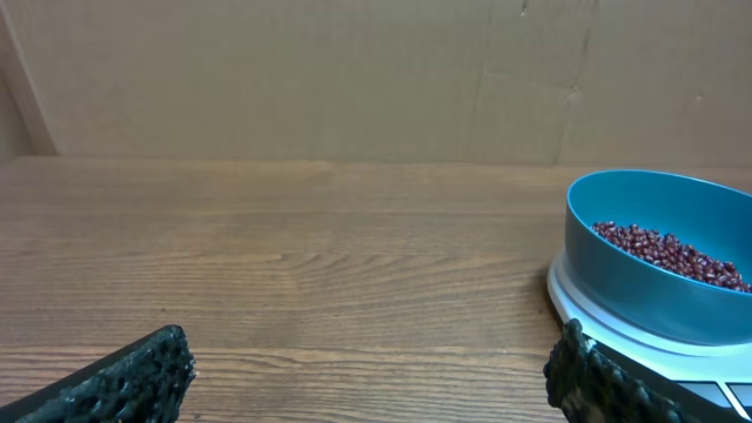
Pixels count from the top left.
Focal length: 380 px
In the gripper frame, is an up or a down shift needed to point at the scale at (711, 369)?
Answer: Move the gripper down.
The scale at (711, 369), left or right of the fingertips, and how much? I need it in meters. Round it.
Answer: Maybe 0.23 metres to the right.
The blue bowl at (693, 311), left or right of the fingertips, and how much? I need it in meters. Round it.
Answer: Maybe 0.19 metres to the right.
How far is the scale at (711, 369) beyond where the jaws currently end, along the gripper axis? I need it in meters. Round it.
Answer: That'd be 0.11 metres.
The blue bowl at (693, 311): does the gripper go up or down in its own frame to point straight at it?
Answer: Go down.
